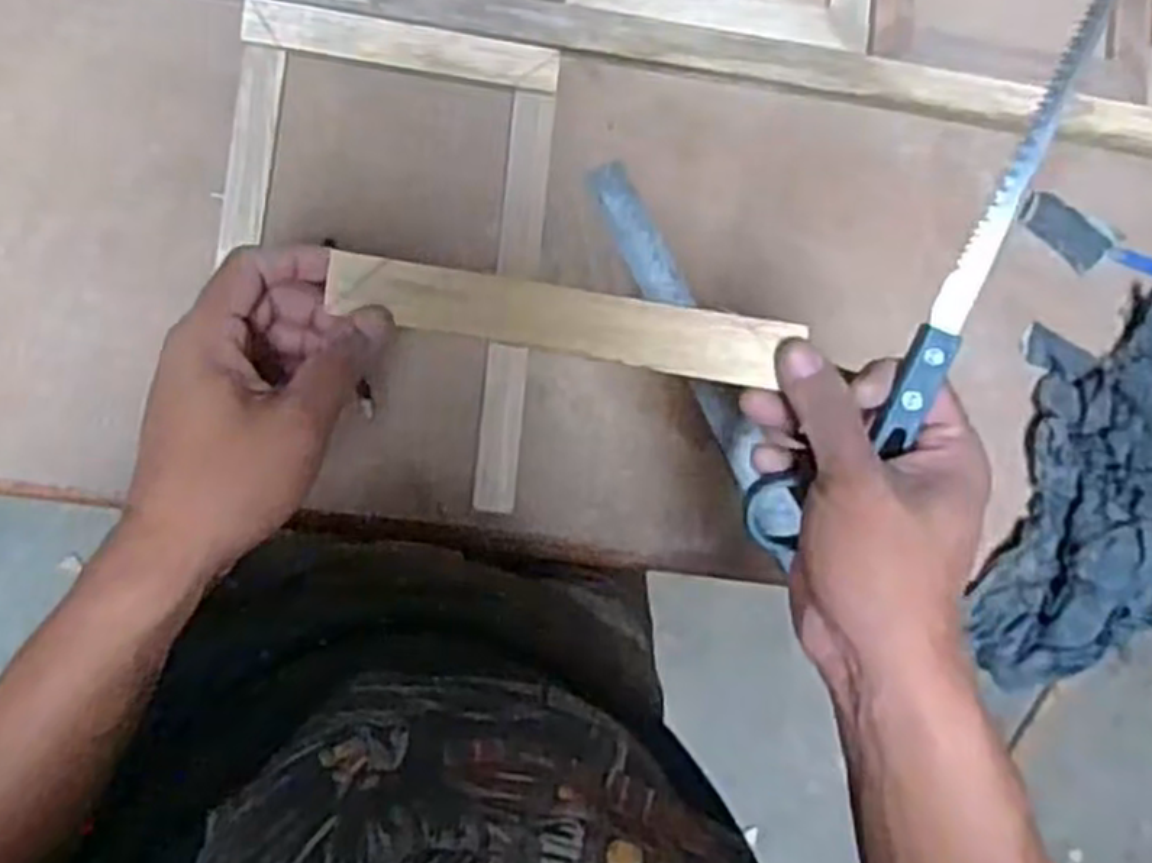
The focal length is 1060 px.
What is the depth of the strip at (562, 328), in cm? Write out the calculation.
Opposite edges: (324, 282), (776, 358)
Physical size ≈ 19.8 cm
Size in pixels = sqrt((776 - 324)^2 + (358 - 282)^2) = 458 px
Distance from the camera = focal length * physical size / size in pixels = 1060 * 19.8 / 458 = 45.8 cm
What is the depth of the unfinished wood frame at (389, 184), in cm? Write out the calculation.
Opposite edges: (534, 46), (484, 516)
Physical size ≈ 28.8 cm
Size in pixels = sqrt((534 - 484)^2 + (516 - 46)^2) = 473 px
Distance from the camera = focal length * physical size / size in pixels = 1060 * 28.8 / 473 = 64.5 cm
